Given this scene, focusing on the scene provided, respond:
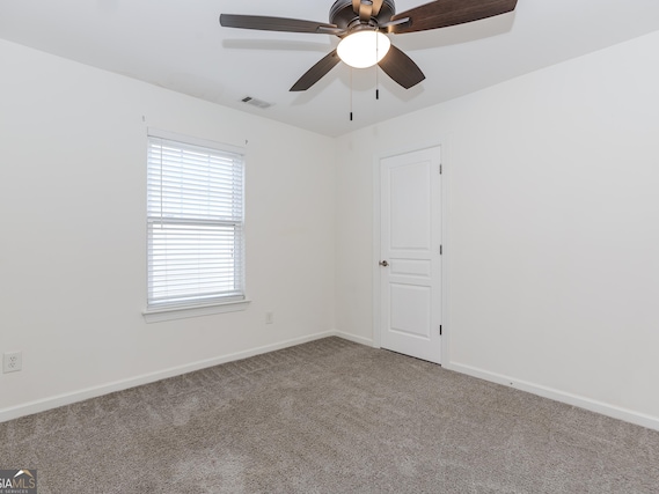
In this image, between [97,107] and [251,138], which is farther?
[251,138]

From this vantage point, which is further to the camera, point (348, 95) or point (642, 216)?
point (348, 95)

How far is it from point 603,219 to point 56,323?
396cm

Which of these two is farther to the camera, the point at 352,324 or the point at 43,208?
the point at 352,324

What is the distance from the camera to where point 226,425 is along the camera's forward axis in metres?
2.25

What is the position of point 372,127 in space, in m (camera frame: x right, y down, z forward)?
(0.49, -1.36, 3.93)

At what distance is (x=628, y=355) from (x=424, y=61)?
2501 mm

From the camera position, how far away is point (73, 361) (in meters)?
2.59

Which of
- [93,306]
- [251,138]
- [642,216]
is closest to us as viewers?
[642,216]

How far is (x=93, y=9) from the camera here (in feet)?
6.76

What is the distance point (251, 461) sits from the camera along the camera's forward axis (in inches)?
74.2

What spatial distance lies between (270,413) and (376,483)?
0.95 meters

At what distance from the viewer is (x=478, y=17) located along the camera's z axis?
62.9 inches

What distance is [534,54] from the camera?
247 centimetres

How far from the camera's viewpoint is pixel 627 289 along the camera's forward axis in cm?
229

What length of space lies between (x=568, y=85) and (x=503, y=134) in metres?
0.53

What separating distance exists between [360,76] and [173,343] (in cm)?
280

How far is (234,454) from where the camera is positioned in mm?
1946

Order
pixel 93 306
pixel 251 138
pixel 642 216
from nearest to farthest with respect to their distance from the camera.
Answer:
pixel 642 216
pixel 93 306
pixel 251 138

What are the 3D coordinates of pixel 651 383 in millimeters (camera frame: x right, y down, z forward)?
(2076, 881, 2196)

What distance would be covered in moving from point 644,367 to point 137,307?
147 inches

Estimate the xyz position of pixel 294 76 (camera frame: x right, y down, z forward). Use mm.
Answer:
(-284, -1405, 2852)

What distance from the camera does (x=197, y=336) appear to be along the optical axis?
3242 mm
